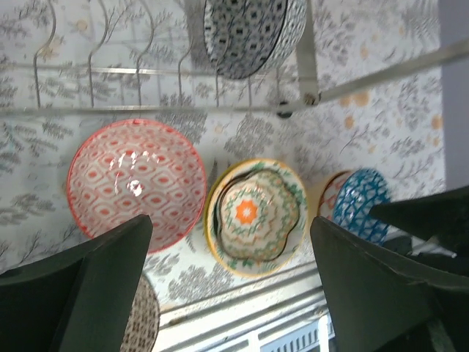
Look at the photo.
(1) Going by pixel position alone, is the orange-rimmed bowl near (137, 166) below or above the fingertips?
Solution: above
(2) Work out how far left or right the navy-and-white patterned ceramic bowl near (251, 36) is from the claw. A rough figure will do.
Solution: 0.02 m right
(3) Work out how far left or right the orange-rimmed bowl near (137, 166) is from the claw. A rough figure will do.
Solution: 0.10 m left
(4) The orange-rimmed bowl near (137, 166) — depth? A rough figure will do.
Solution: 0.29 m
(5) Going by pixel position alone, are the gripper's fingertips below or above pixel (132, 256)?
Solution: above
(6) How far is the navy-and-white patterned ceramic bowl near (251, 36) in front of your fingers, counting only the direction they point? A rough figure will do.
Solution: 0.22 m
